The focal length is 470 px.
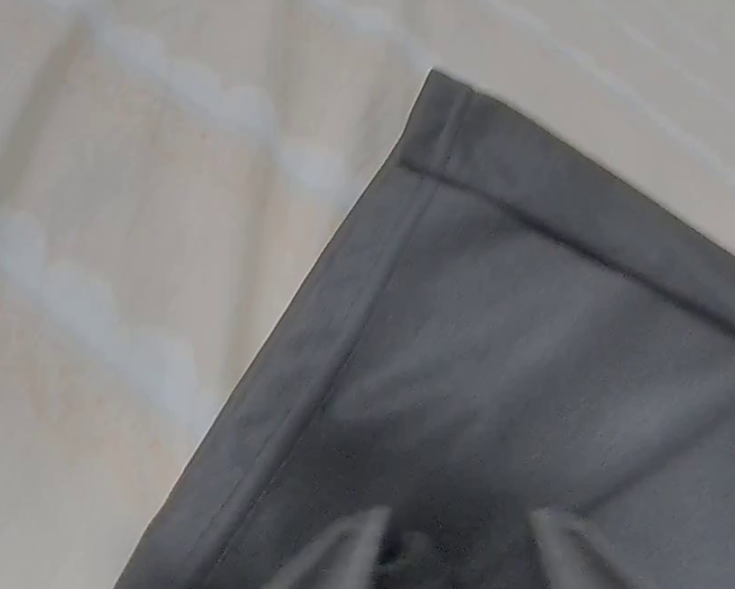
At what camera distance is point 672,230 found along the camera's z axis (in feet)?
0.49

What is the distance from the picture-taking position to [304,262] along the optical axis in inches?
5.22

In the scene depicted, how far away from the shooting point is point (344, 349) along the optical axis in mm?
118

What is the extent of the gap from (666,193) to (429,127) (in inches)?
4.71

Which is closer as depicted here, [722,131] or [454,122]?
[454,122]

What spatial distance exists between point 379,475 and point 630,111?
0.21 meters

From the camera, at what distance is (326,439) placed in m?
0.11

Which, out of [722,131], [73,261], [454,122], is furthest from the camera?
[722,131]

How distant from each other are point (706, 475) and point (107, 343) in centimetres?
17.7

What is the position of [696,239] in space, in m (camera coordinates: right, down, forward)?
(0.127, -0.022, 0.152)

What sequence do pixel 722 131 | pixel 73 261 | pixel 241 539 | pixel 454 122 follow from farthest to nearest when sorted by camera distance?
pixel 722 131 > pixel 454 122 > pixel 73 261 > pixel 241 539

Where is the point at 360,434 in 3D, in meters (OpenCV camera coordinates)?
(-0.002, 0.033, 0.109)

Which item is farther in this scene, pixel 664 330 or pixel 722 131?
pixel 722 131

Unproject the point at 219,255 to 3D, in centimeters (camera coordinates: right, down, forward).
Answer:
(-4.1, -1.1, 12.8)

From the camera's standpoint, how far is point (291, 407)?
11.0 centimetres

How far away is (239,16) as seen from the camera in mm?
173

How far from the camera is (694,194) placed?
0.603ft

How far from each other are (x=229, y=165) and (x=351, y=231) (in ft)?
0.14

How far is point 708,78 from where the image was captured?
0.25 metres

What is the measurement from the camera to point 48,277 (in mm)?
117

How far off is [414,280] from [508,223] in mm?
41

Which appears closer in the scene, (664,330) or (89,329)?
(89,329)

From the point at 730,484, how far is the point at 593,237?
9.7cm
